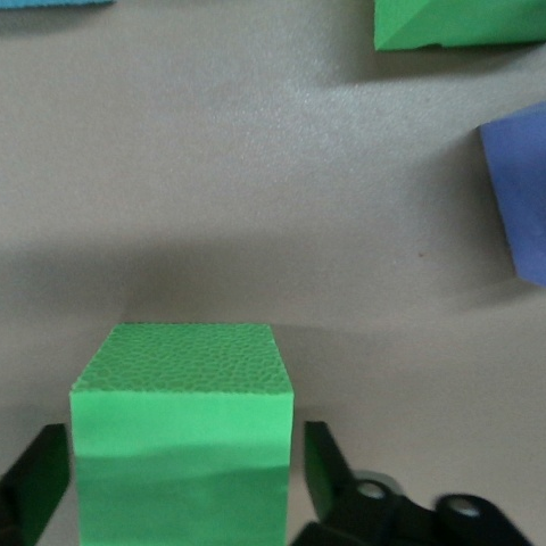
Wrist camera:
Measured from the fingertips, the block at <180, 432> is 54mm away.
